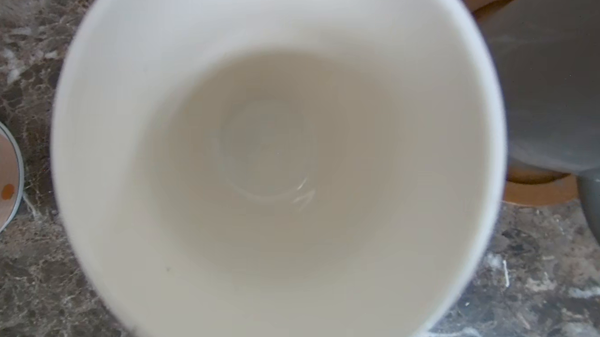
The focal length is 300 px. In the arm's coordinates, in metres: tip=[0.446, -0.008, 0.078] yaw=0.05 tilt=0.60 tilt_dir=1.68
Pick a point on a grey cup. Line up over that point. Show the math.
Grey cup: at (597, 65)
Going straight down, the gripper lands at: (259, 245)
Error right in the picture ≈ 0.098 m
Error up in the picture ≈ 0.064 m
Picture right, in the arm's axes = (cos(yaw), sin(yaw)) = (cos(0.05), sin(0.05)) = (0.999, 0.050)
Picture up, in the arm's axes = (-sin(yaw), cos(yaw)) = (-0.050, 0.999)
Move = error right · picture right + error up · picture up = 0.098 · (0.999, 0.050) + 0.064 · (-0.050, 0.999) = (0.095, 0.069) m
Target = tip + move = (0.446, -0.008) + (0.095, 0.069) = (0.541, 0.061) m
Distance to move = √(0.095² + 0.069²) = 0.117 m
Lined up before the move (within 0.02 m)? 0.117 ≥ 0.02, so no
